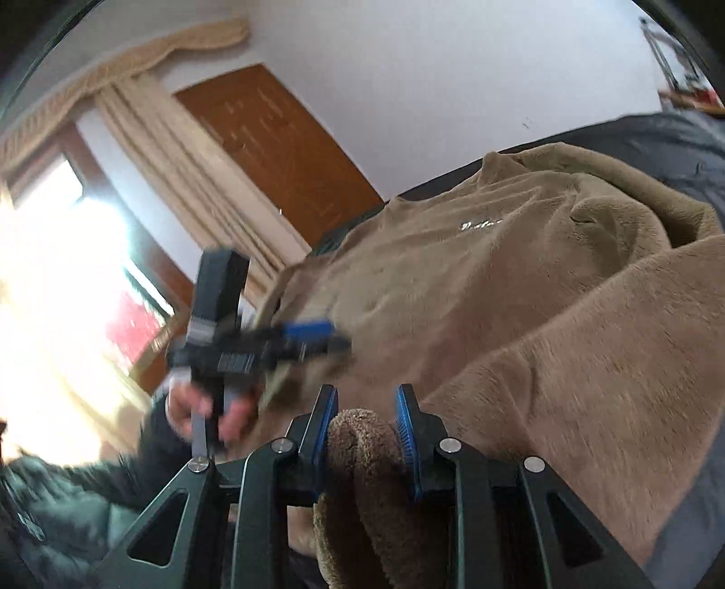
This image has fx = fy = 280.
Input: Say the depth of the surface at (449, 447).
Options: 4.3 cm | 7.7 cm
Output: 7.7 cm
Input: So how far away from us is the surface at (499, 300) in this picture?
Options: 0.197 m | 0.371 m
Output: 0.197 m
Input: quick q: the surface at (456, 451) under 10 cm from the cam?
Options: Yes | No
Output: Yes
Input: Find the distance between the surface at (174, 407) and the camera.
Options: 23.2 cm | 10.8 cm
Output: 23.2 cm
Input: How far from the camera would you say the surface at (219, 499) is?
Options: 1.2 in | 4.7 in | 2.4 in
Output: 2.4 in
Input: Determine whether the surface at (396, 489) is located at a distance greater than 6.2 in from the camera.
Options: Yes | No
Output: No
